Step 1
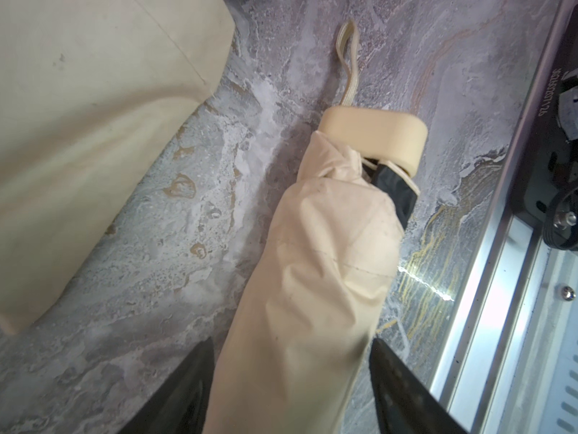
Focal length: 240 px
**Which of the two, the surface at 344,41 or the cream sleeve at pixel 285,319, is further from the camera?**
The surface at 344,41.

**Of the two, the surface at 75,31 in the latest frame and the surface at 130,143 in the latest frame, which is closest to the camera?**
The surface at 75,31 in the latest frame.

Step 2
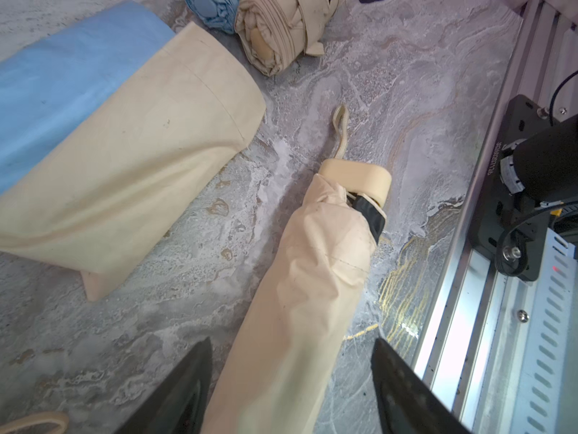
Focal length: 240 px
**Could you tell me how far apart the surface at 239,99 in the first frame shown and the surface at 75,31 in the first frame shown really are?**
Approximately 0.08 m.

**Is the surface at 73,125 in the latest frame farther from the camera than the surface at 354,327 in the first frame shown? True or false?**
True.

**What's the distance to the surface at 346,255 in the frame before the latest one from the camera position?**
Approximately 0.10 m.

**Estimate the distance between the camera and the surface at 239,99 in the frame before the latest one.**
Approximately 0.15 m.

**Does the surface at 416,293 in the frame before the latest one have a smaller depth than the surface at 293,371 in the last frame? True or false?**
False.

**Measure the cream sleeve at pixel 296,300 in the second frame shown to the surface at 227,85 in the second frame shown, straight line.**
Approximately 0.14 m.

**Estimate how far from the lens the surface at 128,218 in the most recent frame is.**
Approximately 0.14 m.

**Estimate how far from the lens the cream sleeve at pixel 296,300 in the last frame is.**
Approximately 0.14 m.

